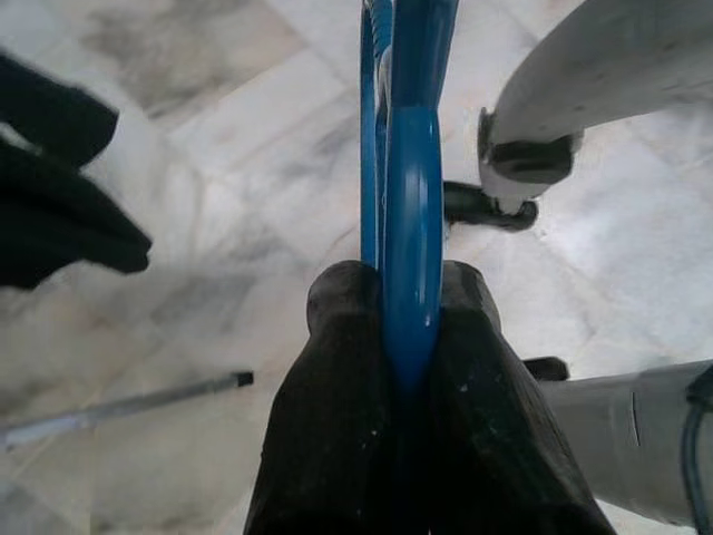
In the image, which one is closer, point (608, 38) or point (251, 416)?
point (608, 38)

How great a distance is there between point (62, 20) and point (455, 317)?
108.1 centimetres

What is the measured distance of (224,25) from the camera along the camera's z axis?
32.64 inches

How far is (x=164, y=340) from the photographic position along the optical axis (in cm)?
76.3

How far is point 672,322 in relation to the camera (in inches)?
28.82

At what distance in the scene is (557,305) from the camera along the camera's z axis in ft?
2.42

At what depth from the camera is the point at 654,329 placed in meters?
0.73

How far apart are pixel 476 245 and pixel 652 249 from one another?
29.6 cm

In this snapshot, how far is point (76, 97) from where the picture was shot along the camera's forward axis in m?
0.24

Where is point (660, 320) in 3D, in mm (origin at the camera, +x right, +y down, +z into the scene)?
(502, 88, 733)

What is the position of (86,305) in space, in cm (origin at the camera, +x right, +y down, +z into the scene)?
(-47.3, 6.8, 78.3)

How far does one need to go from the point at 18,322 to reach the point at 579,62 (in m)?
0.94

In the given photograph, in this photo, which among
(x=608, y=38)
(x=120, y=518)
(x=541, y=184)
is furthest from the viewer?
(x=120, y=518)

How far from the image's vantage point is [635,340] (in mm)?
729

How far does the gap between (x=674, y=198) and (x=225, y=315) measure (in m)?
0.79

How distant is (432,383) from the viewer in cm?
6.4

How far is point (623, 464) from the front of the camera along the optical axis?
0.901 feet

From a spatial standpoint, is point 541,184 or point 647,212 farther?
point 647,212

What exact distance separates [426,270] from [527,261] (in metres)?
0.73

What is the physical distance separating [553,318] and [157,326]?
2.184 ft

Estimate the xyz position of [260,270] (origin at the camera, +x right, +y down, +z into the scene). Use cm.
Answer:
(-16.4, 0.5, 76.8)

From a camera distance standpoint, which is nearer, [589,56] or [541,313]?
[589,56]

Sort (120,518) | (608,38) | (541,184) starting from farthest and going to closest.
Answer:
(120,518), (541,184), (608,38)
